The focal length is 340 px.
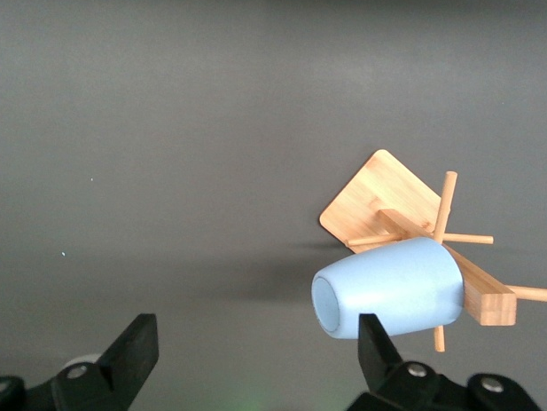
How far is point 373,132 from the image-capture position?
55.8 cm

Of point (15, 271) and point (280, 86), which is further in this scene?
point (15, 271)

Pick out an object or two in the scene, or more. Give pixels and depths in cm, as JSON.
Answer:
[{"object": "cup", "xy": [391, 288], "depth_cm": 25.9}]

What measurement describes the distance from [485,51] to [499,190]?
0.222 m

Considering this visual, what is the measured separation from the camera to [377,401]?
8.5cm

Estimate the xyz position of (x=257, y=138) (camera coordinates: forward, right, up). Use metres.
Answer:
(0.571, -0.026, 0.111)

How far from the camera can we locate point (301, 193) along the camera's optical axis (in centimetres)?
58.1

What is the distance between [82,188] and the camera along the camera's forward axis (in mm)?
604

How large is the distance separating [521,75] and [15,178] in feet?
2.849

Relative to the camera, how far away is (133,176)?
0.595m

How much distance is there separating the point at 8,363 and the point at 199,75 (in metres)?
0.663

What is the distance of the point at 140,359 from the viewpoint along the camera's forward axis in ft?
0.439

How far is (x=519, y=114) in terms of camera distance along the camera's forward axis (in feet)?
1.770

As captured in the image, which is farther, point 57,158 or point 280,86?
point 57,158

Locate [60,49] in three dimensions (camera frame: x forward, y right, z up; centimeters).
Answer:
(56.9, -35.7, 26.2)

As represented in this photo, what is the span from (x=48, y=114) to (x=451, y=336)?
80.5 centimetres

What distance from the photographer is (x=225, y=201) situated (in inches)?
23.27
